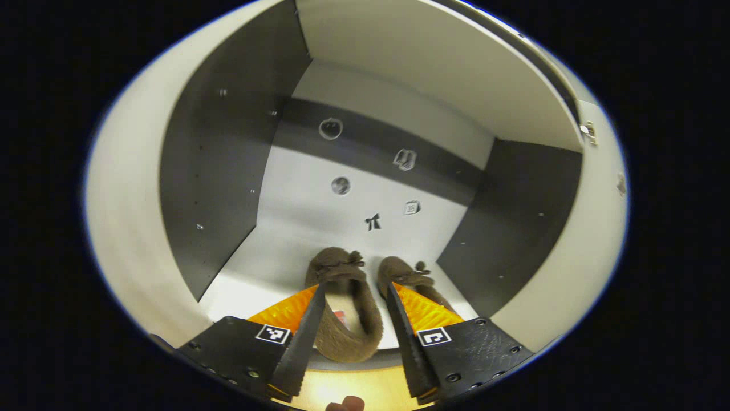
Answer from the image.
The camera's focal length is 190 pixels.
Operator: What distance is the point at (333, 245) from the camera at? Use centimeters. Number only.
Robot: 39.3
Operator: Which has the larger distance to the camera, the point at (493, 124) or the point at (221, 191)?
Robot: point at (493, 124)
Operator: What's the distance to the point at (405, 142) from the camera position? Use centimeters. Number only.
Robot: 30.3
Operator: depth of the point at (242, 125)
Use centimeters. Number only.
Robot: 15.5
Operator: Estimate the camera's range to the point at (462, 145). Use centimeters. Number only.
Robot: 30.9
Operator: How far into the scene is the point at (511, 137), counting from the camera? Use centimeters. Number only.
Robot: 26.2
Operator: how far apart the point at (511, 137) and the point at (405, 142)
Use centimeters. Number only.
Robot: 24.3
